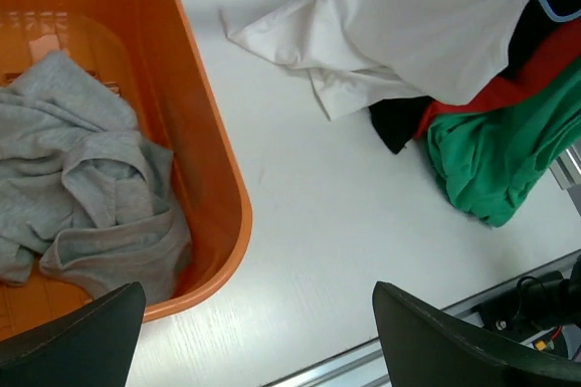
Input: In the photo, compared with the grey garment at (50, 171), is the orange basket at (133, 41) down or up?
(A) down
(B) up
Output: B
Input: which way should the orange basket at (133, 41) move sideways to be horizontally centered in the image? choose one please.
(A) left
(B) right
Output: B
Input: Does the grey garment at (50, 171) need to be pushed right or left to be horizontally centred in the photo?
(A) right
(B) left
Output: A
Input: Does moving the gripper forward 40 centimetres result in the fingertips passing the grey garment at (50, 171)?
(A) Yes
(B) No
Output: A
